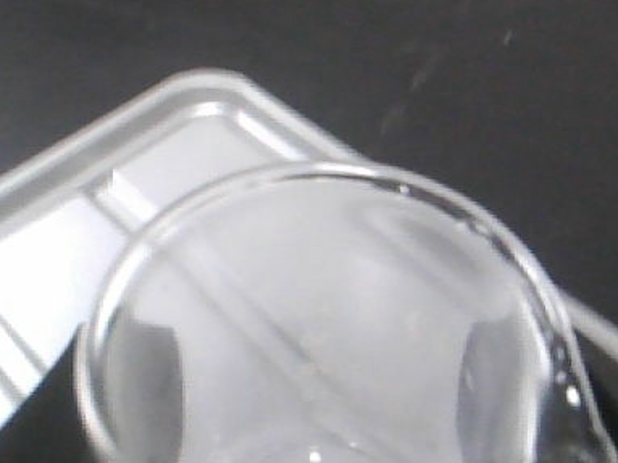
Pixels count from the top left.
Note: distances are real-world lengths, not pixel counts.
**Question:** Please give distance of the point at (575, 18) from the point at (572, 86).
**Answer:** 3.6 centimetres or so.

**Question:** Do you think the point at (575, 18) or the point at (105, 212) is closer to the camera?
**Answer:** The point at (105, 212) is closer.

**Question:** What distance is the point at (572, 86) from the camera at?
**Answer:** That's 24.6 centimetres.

